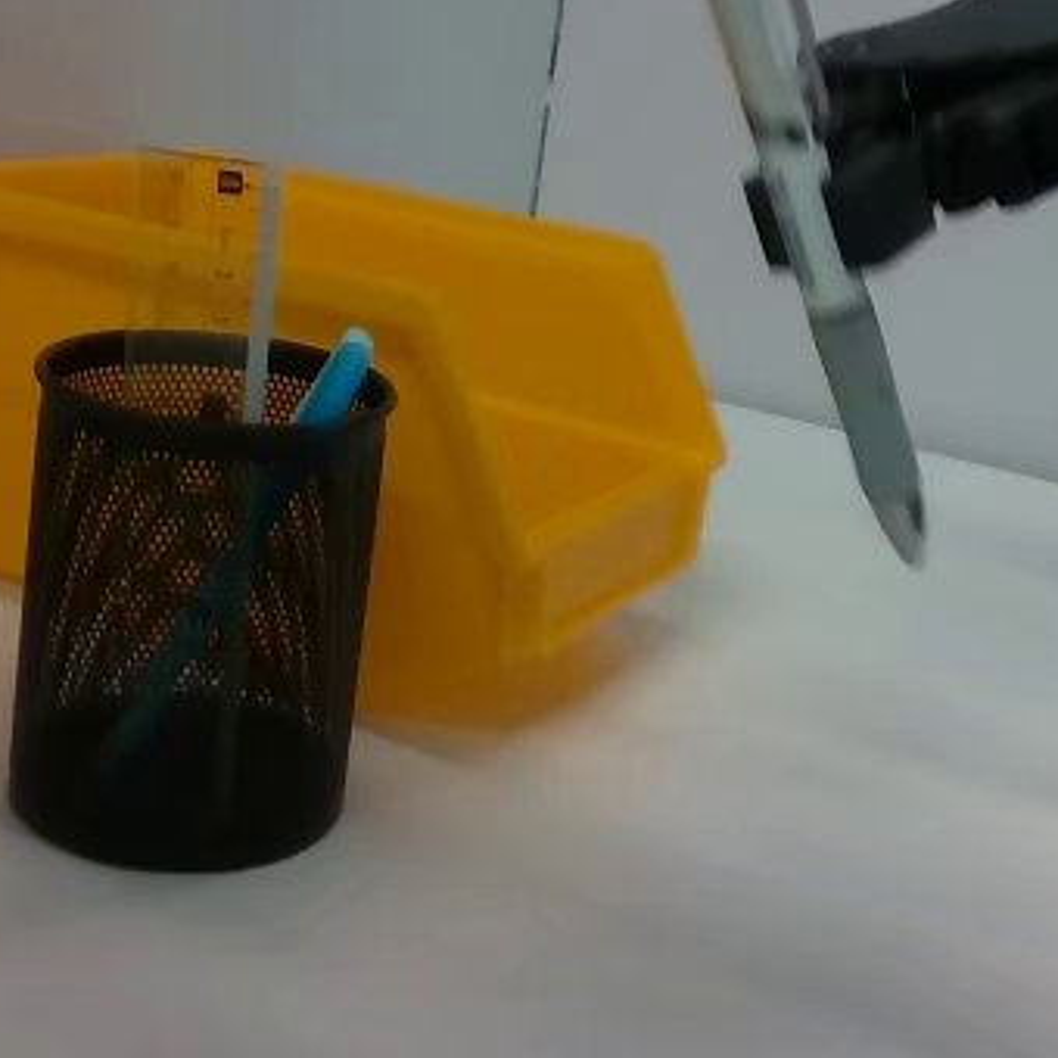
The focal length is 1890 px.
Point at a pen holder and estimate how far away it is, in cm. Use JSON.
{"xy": [197, 536], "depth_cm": 40.6}
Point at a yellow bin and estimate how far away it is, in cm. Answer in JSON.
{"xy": [555, 452], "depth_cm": 60.0}
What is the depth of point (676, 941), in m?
0.419
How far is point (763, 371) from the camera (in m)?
0.915
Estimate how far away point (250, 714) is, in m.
0.420
